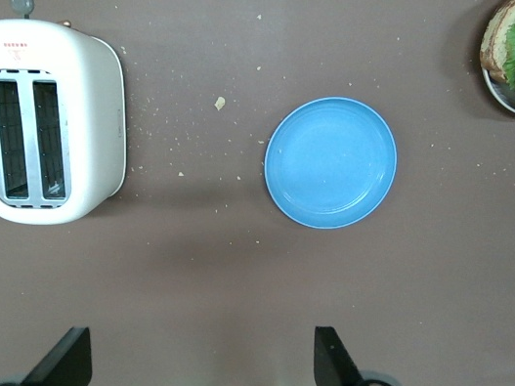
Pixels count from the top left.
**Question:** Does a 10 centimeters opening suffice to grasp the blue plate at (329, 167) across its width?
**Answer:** No.

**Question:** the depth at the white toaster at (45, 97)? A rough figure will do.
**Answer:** 42 centimeters.

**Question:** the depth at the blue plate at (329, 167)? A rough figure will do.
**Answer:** 58 centimeters.

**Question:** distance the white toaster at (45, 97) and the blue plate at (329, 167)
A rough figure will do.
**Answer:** 40 centimeters.

